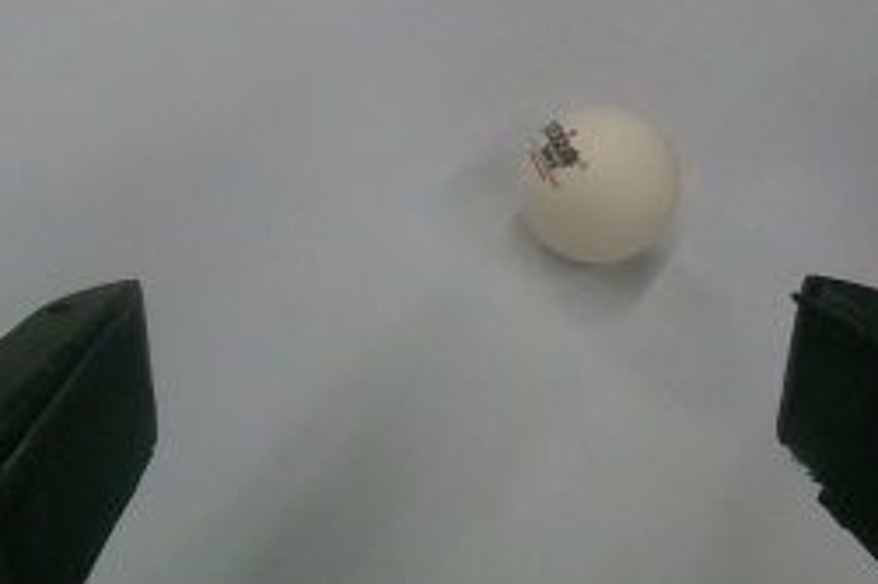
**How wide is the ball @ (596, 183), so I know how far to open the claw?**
3.7 cm wide.

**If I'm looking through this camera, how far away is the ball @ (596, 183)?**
About 17.6 cm from the camera.

